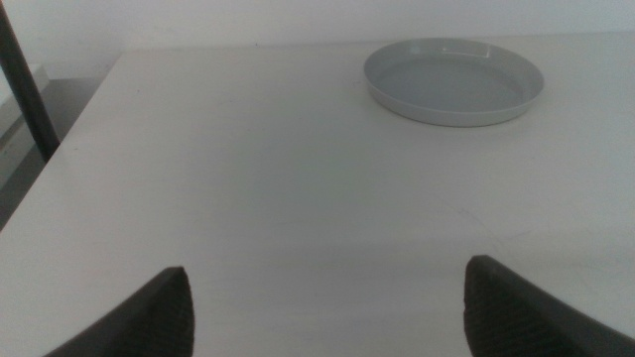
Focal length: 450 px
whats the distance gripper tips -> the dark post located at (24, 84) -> 36.8 cm
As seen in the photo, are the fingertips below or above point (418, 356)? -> above
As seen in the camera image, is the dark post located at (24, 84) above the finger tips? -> yes
